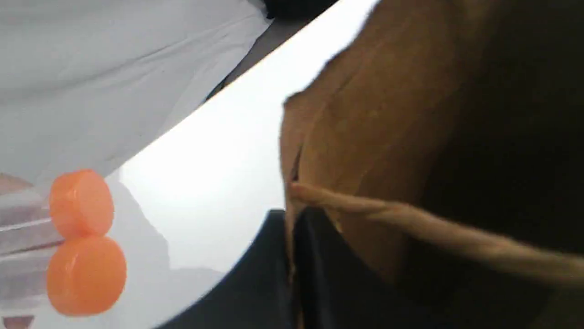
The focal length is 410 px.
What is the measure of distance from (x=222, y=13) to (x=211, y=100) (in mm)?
903

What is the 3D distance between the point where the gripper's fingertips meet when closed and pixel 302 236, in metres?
0.021

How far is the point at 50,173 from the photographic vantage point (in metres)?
1.209

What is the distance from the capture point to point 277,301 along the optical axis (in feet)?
0.232

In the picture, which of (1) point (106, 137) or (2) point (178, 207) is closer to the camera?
(2) point (178, 207)

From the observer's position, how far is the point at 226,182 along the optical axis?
38.3 cm

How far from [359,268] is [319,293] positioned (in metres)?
0.012

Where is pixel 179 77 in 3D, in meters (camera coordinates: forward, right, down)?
(1.208, -0.314, -0.183)

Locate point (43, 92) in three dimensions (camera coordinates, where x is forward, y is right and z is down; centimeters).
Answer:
(107.0, -63.0, -12.4)

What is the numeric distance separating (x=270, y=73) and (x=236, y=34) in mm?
847

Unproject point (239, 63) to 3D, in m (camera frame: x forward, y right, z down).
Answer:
(1.206, -0.139, -0.226)

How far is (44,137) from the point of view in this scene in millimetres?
1138

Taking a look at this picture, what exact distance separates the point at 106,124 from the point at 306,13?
656mm

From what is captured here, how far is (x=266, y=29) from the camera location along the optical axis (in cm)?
122.5

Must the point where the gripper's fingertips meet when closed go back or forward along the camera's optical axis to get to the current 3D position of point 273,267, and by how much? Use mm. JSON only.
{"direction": "back", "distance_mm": 38}

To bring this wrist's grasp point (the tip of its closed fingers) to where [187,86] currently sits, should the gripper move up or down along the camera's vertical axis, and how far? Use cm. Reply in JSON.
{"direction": "up", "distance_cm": 18.8}

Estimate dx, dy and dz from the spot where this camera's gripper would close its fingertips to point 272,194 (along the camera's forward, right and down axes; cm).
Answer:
(25.2, -1.5, 1.9)

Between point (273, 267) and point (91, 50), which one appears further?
point (91, 50)

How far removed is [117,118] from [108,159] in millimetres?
121

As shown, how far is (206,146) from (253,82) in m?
0.079

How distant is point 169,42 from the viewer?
122.3cm

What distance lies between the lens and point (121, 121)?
46.95 inches

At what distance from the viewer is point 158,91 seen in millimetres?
1203

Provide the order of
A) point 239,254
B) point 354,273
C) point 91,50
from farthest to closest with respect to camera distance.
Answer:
point 91,50
point 239,254
point 354,273

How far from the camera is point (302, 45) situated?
1.363 ft

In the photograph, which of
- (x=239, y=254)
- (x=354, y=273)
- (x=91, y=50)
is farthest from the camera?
(x=91, y=50)

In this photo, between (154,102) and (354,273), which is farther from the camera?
(154,102)
